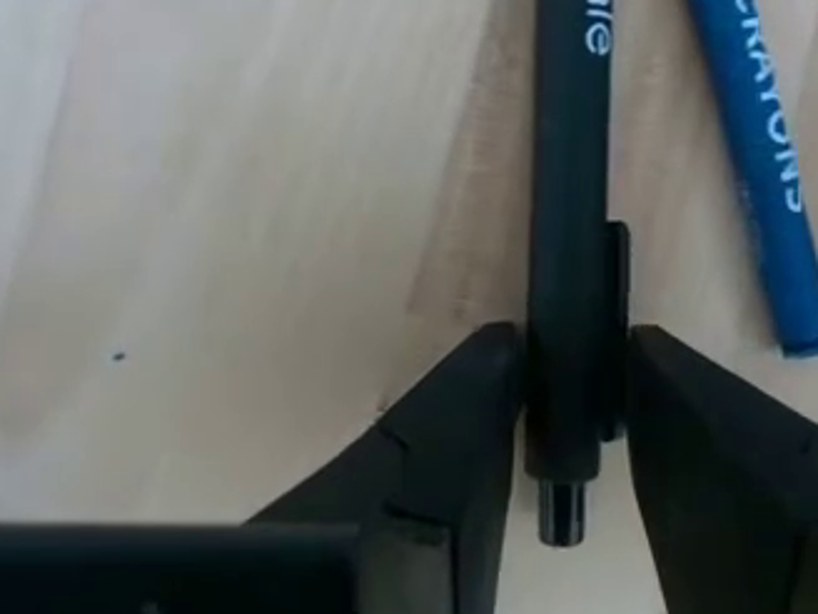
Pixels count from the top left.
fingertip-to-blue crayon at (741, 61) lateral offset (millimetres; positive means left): -18
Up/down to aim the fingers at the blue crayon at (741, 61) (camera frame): up
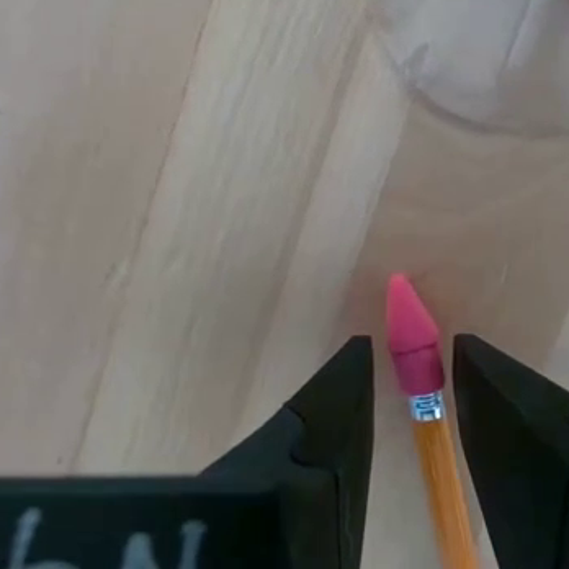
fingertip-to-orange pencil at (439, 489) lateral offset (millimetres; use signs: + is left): -6
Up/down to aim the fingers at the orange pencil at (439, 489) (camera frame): down
